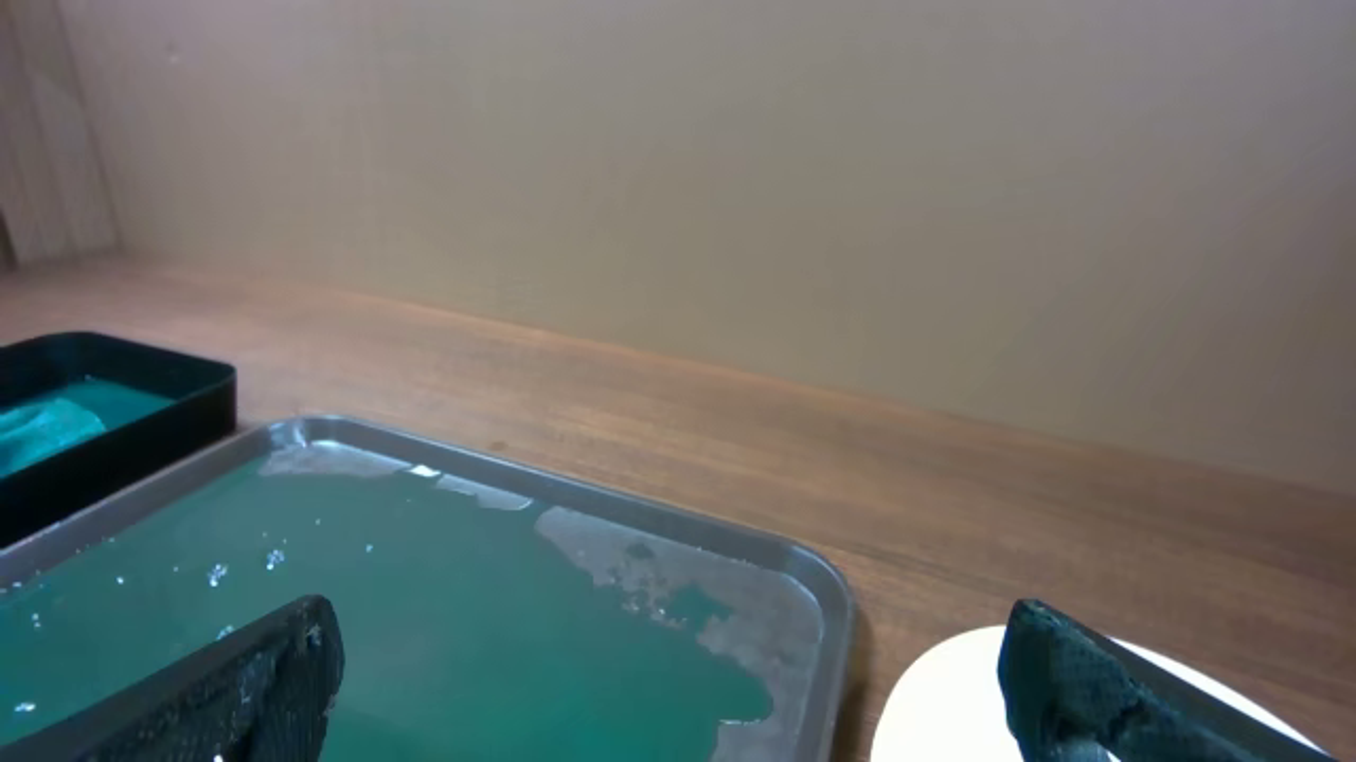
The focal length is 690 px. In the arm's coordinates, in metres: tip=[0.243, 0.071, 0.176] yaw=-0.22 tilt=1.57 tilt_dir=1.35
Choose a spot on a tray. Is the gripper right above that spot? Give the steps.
Tray: pixel (778, 589)
Where the gripper would land: below the image
Gap right in the image ≈ 0.069 m
Gap up in the image ≈ 0.219 m
Image right, in the arm's axes = (cos(yaw), sin(yaw)) = (cos(-0.22), sin(-0.22)) = (0.976, -0.218)
Image up, in the arm's axes = (-sin(yaw), cos(yaw)) = (0.218, 0.976)
Move = gap right × image right + gap up × image up = 0.069 × (0.976, -0.218) + 0.219 × (0.218, 0.976) = (0.115, 0.199) m
New position = tip + move = (0.243, 0.071) + (0.115, 0.199) = (0.358, 0.270) m
Length of the move = √(0.115² + 0.199²) = 0.230 m
Lined up (within 0.02 m)? 0.230 ≥ 0.02, so no
